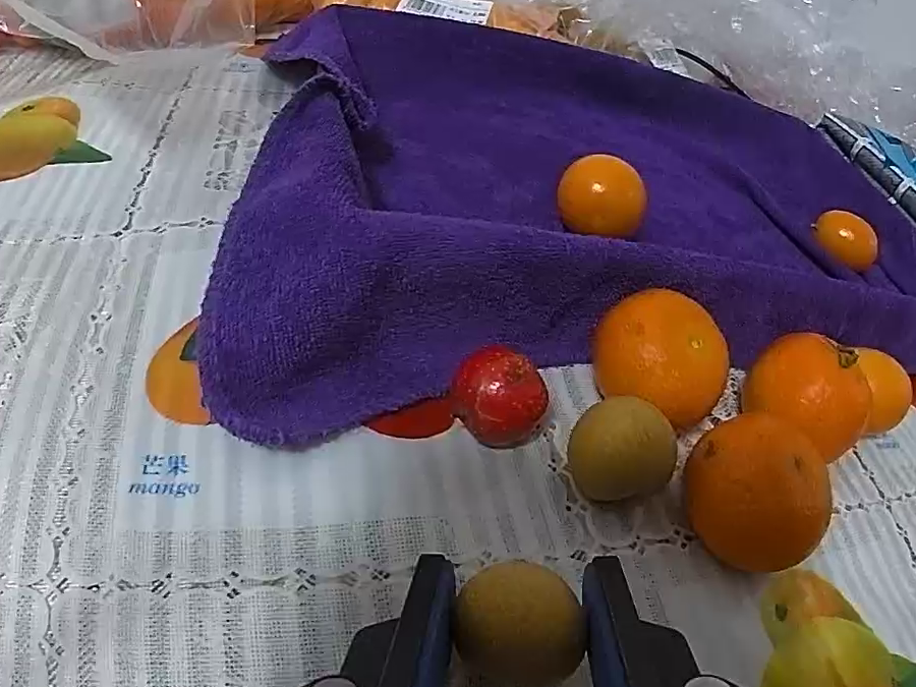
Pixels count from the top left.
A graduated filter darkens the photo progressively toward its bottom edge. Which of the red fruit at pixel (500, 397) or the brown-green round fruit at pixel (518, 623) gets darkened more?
the brown-green round fruit
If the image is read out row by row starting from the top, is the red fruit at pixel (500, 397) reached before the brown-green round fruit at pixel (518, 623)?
yes
